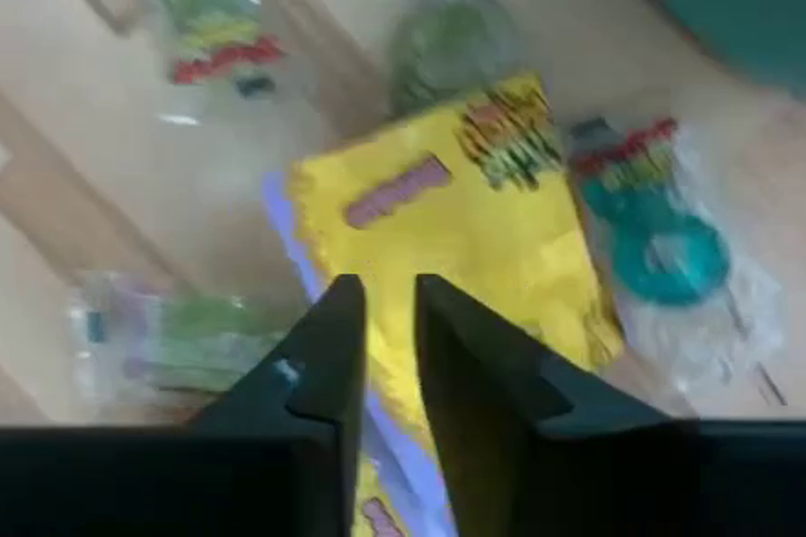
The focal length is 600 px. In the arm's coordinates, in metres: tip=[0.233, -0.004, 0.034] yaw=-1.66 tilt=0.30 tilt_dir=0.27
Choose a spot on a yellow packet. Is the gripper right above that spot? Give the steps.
Yellow packet: at (468, 236)
Spot straight below the gripper: (405, 290)
Error right in the image: about 0.013 m
Error up in the image: about 0.011 m
Image right, in the arm's axes = (cos(yaw), sin(yaw)) = (cos(-1.66), sin(-1.66)) = (-0.089, -0.996)
Image up, in the arm's axes = (-sin(yaw), cos(yaw)) = (0.996, -0.089)
Move = error right * image right + error up * image up = 0.013 * (-0.089, -0.996) + 0.011 * (0.996, -0.089) = (0.010, -0.014) m
Target = tip + move = (0.233, -0.004) + (0.010, -0.014) = (0.243, -0.018) m
Length of the move = sqrt(0.010^2 + (-0.014)^2) = 0.017 m
Lined up (within 0.02 m)? 0.017 < 0.02, so yes
